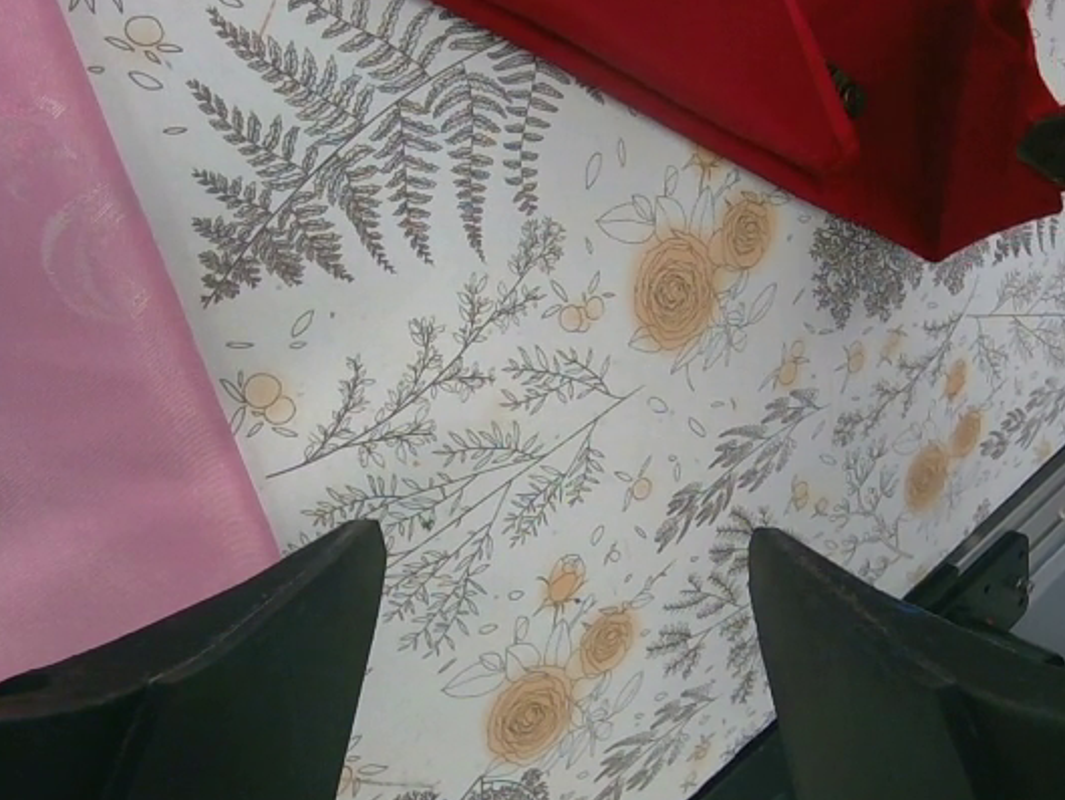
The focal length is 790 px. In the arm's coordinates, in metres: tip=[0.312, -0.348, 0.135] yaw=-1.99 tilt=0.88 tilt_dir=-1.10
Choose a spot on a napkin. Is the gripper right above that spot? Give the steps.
Napkin: at (745, 47)
Spot straight below the gripper: (342, 436)
Gap right in the image: about 0.135 m
Gap up in the image: about 0.122 m
Image right, in the arm's axes = (cos(yaw), sin(yaw)) = (cos(-1.99), sin(-1.99)) = (-0.407, -0.913)
Image up, in the arm's axes = (-sin(yaw), cos(yaw)) = (0.913, -0.407)
Move = gap right * image right + gap up * image up = 0.135 * (-0.407, -0.913) + 0.122 * (0.913, -0.407) = (0.056, -0.173) m
New position = tip + move = (0.312, -0.348) + (0.056, -0.173) = (0.368, -0.521) m
Length of the move = sqrt(0.056^2 + (-0.173)^2) = 0.182 m
Lined up (within 0.02 m)? 0.182 >= 0.02, so no
